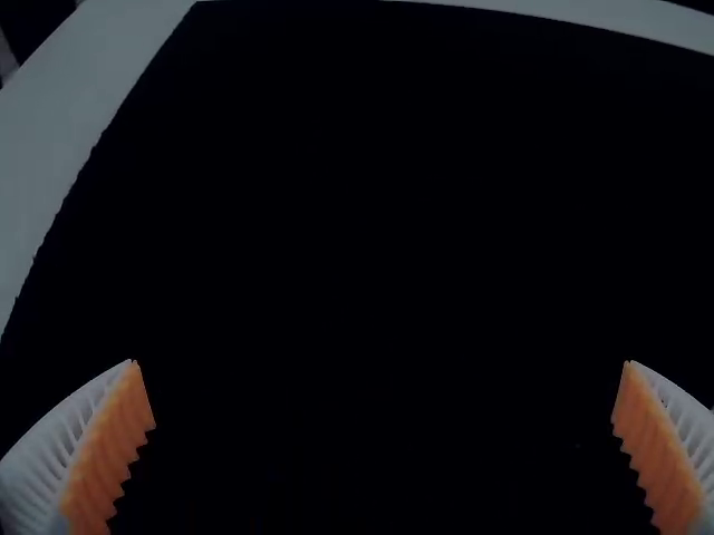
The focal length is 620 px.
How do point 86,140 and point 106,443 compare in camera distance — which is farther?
point 86,140

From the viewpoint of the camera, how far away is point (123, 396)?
111 mm

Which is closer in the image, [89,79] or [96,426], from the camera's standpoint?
[96,426]

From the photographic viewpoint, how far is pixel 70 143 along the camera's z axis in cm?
45.4

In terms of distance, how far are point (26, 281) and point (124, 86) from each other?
10.74 inches

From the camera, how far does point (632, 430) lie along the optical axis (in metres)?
0.118

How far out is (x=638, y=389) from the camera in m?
0.116

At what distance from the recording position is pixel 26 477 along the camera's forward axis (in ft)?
0.268

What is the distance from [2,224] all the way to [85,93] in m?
0.194

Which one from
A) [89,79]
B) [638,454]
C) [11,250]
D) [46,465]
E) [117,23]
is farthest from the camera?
[117,23]

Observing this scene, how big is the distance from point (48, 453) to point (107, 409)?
0.018m

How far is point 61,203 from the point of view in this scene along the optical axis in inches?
14.83

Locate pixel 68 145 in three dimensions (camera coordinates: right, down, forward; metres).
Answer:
(-0.277, -0.115, 0.451)

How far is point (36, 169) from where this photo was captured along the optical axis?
1.405 feet

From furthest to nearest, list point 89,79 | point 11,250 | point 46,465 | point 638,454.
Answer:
point 89,79, point 11,250, point 638,454, point 46,465

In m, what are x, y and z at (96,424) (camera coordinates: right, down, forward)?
(-0.055, 0.027, 0.100)

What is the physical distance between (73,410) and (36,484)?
0.021m

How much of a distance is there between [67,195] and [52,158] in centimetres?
8.8

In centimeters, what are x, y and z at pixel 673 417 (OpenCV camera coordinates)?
(5.6, 2.7, 10.6)

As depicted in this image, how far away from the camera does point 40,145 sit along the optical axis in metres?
0.452

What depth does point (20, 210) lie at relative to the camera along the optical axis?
39.4cm

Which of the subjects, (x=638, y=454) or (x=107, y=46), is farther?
(x=107, y=46)

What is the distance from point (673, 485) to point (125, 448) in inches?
4.19
